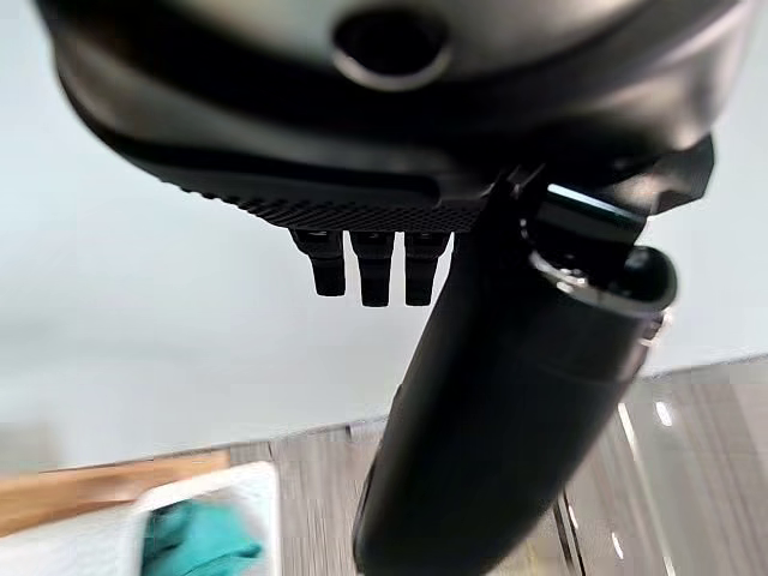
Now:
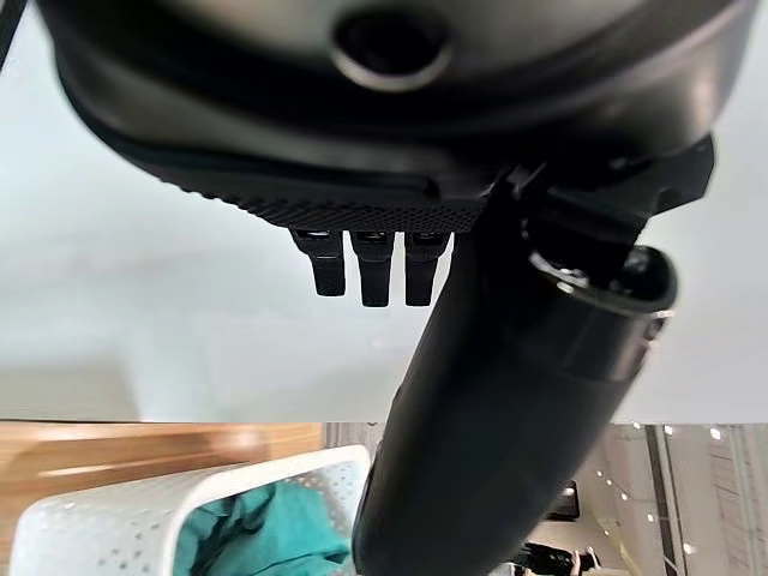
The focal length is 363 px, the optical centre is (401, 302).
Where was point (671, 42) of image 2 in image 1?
on the gripper
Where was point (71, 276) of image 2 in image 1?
out of view
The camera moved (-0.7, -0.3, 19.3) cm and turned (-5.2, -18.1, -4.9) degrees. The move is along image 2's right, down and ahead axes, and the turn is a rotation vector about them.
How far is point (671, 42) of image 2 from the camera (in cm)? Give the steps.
Same point in image 1: it moves with the camera, so can't triangulate
Depth by eye: about 4.5 cm
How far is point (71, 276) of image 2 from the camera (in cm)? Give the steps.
Same point in image 1: out of view, so can't triangulate
Depth by eye: about 42.2 cm
